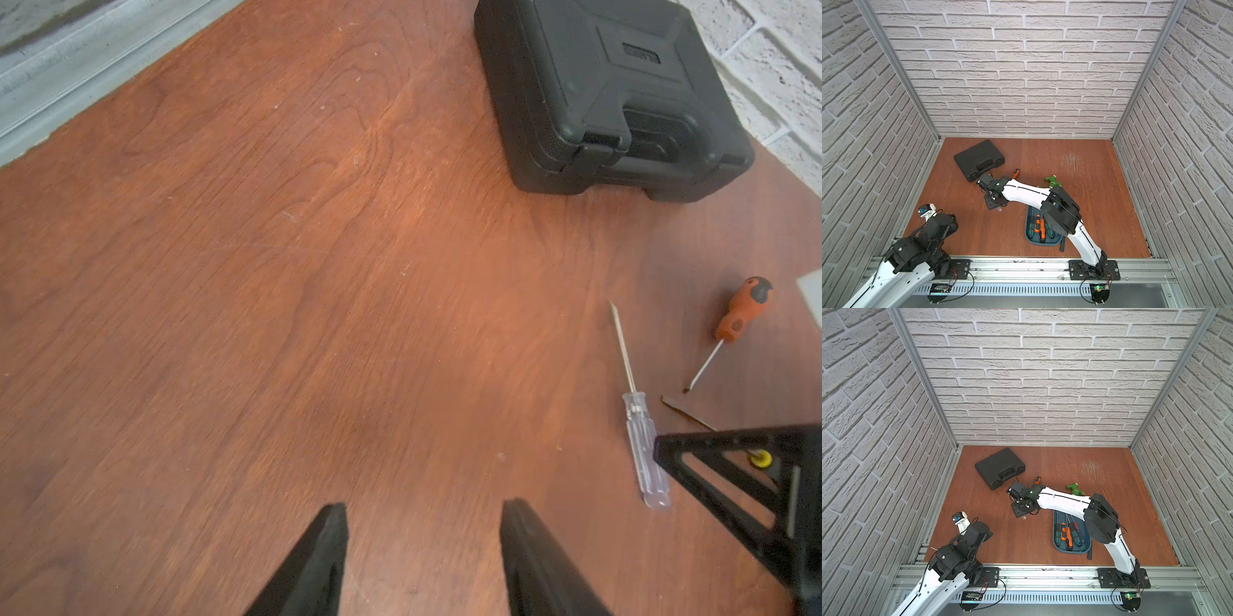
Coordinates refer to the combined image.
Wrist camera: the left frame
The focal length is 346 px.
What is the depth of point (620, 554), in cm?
23.3
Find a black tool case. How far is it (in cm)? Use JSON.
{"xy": [608, 95], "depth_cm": 26.3}
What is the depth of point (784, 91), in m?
0.45
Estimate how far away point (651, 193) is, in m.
0.34
